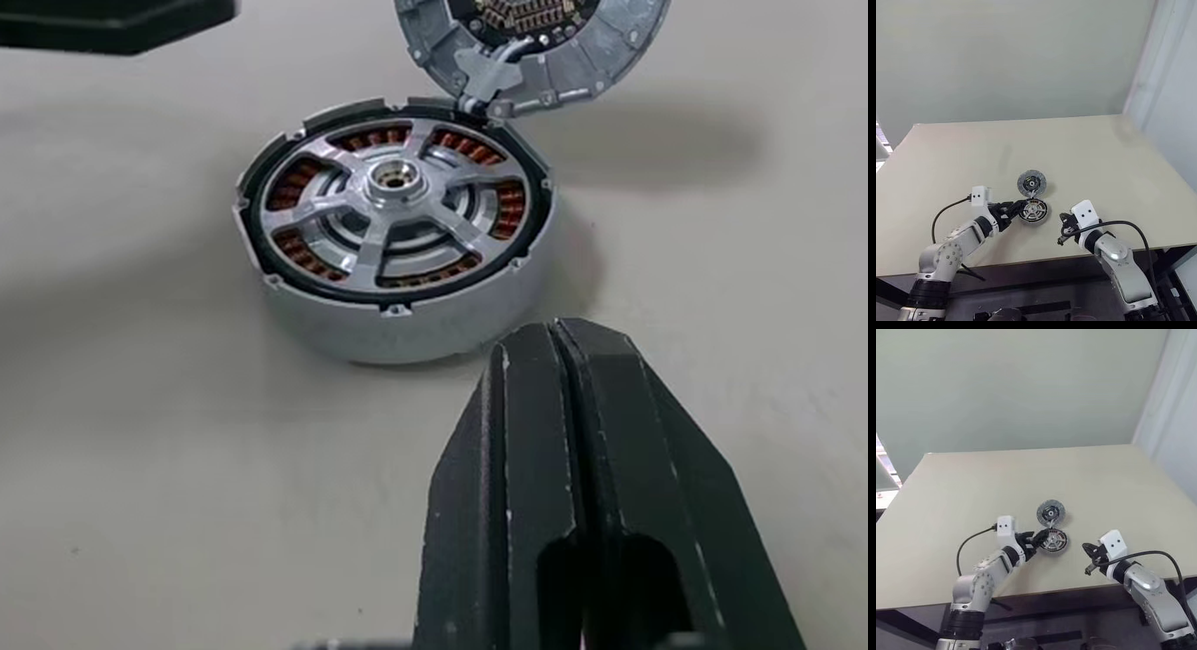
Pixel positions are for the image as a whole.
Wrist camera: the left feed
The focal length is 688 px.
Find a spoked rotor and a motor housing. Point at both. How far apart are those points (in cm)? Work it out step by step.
Spoked rotor: at (392, 180), depth ≈ 20.2 cm
Motor housing: at (401, 327), depth ≈ 18.0 cm
Gap across the image ≈ 4.2 cm
Depth gap = 20.2 − 18.0 = 2.2 cm
Total distance = √(gap across the image² + depth gap²) = √(4.2² + 2.2²) = 4.7 cm
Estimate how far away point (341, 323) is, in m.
0.18
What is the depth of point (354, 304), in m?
0.18
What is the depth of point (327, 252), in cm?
18.9
